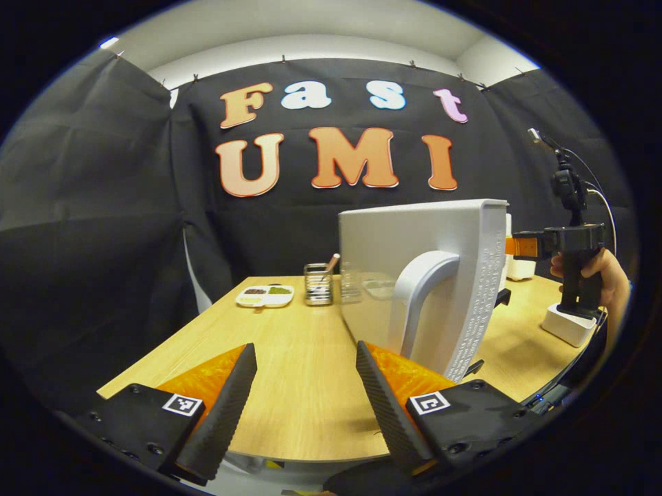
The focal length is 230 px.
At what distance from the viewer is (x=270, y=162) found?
33.38 inches

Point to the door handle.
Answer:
(411, 284)

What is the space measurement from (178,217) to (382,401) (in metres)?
1.059

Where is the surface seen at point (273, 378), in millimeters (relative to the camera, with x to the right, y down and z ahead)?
(-80, 226, 271)

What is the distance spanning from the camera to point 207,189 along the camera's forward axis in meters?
0.886

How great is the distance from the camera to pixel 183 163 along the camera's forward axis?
800 mm

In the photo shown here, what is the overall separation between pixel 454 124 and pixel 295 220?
0.987 metres

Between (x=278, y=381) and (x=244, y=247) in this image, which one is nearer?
(x=278, y=381)

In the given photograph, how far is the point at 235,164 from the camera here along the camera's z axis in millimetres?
841

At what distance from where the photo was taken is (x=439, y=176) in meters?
0.860

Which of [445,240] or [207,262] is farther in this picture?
[207,262]

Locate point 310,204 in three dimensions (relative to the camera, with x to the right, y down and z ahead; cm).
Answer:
(-8.1, -20.5, 88.7)

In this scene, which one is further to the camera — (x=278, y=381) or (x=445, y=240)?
(x=278, y=381)

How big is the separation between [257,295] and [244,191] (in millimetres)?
537

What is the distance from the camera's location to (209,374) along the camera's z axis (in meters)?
0.086

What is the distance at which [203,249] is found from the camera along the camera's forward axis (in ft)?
3.076

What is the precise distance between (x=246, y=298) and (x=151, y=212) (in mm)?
562

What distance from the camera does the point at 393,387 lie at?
85 millimetres
